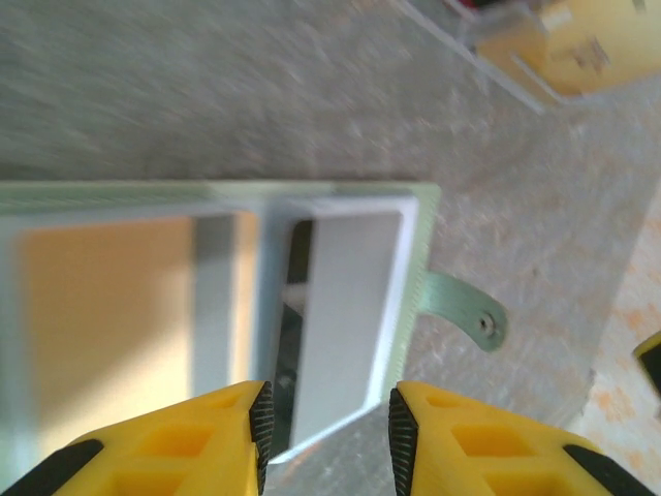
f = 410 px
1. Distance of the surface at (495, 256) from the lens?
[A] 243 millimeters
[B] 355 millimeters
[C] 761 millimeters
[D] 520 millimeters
[A]
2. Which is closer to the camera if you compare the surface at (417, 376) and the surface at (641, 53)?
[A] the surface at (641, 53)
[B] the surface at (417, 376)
[A]
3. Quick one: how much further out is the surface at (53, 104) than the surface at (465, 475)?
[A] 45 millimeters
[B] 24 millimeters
[B]
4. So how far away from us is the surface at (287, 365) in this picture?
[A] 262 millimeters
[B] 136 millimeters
[B]
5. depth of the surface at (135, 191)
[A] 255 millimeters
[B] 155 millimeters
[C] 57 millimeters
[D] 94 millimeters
[D]
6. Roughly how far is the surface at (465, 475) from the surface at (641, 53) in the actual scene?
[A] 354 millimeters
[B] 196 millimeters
[B]
